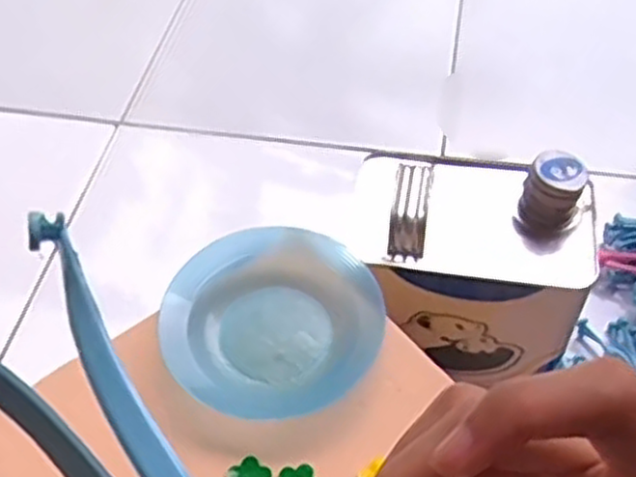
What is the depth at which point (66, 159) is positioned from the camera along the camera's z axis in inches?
41.62

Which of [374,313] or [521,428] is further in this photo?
[374,313]

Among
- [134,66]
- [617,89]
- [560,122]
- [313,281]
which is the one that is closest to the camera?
[313,281]

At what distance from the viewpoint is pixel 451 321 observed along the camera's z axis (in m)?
0.542

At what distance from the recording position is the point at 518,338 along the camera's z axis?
54.3 cm

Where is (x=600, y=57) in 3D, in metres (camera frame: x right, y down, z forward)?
(0.444, -0.284, 1.209)

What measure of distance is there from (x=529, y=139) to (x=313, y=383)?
3.698 feet

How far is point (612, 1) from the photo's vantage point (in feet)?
3.619

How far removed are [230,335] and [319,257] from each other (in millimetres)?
74

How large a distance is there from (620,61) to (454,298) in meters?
0.837

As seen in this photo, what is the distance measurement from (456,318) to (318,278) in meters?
0.121

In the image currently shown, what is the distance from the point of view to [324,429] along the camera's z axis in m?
0.428

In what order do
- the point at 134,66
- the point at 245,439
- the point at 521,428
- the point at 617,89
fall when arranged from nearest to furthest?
the point at 521,428, the point at 245,439, the point at 134,66, the point at 617,89

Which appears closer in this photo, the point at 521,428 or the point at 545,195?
the point at 521,428

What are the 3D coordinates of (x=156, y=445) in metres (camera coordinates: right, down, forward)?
(-0.045, 0.058, 0.213)

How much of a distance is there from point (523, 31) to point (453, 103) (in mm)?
293

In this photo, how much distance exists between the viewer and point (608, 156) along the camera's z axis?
1.404 meters

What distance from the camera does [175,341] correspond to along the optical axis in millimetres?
441

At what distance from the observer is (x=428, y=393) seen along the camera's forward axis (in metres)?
0.438

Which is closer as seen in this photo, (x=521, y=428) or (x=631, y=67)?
(x=521, y=428)

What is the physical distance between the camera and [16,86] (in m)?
1.045

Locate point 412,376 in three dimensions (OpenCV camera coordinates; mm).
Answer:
(55, 80, 447)

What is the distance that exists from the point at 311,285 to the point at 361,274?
0.032 metres
